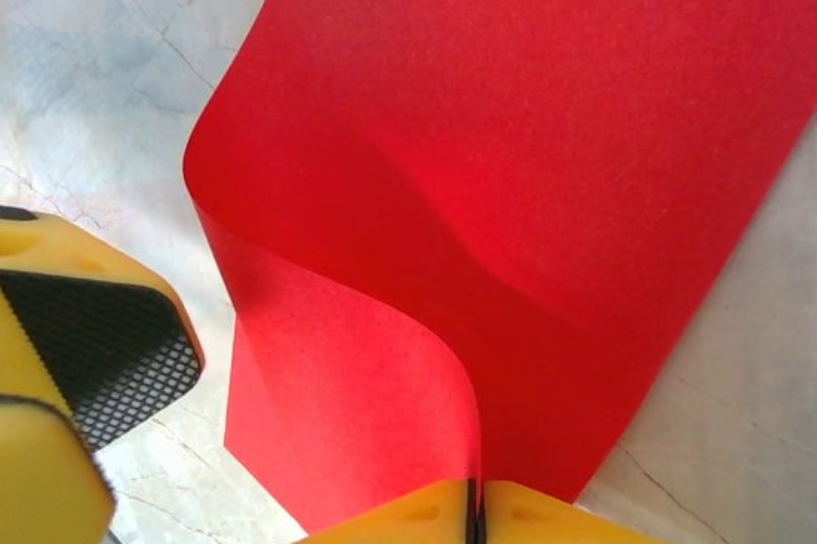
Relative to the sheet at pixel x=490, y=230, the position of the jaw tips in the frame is lower.
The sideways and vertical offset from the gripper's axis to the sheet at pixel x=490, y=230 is 0.002m to the right and 0.040m up.
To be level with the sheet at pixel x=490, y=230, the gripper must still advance 0.019m.
